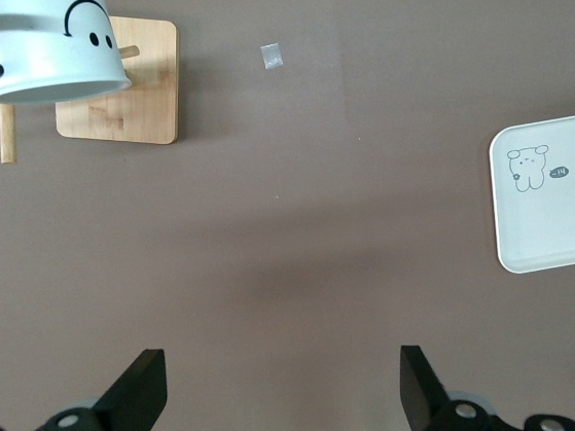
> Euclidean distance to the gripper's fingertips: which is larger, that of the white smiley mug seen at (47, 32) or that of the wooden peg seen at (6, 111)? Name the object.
The wooden peg.
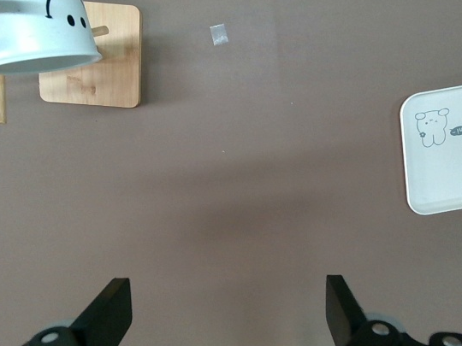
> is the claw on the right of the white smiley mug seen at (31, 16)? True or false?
True.
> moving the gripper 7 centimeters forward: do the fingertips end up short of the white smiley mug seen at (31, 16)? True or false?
True.
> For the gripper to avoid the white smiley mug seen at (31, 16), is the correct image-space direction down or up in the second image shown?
Down.
